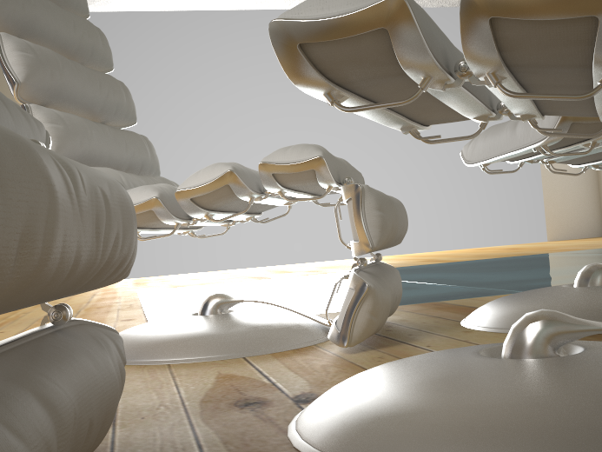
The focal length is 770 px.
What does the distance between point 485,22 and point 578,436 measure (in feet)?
1.12

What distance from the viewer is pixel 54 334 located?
72 cm

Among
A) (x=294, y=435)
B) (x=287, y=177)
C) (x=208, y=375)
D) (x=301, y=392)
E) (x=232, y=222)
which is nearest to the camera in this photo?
(x=294, y=435)

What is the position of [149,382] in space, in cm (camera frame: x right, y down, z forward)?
(-24, 25, 124)

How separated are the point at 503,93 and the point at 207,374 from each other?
775mm

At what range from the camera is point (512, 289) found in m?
2.47

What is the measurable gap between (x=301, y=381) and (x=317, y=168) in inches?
16.0

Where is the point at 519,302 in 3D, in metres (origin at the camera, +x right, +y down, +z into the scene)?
(0.44, 0.15, 1.57)

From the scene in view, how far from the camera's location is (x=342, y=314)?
4.56 feet

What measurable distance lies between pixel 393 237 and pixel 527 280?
1473mm

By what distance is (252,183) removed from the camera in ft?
4.90

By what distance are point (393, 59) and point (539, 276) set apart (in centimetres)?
241

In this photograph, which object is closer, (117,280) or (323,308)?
(117,280)

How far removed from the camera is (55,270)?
1.63ft

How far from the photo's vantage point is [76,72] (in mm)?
1698

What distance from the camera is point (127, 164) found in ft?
5.92

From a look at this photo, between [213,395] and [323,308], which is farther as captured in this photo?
[323,308]

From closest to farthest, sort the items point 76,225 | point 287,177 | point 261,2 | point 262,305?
point 76,225 → point 287,177 → point 262,305 → point 261,2

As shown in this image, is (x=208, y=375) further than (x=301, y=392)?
Yes

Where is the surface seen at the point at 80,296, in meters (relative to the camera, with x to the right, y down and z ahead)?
(-1.24, 0.40, 4.34)

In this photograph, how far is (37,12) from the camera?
1648 millimetres

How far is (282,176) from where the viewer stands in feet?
4.63

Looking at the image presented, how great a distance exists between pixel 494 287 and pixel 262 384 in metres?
1.61
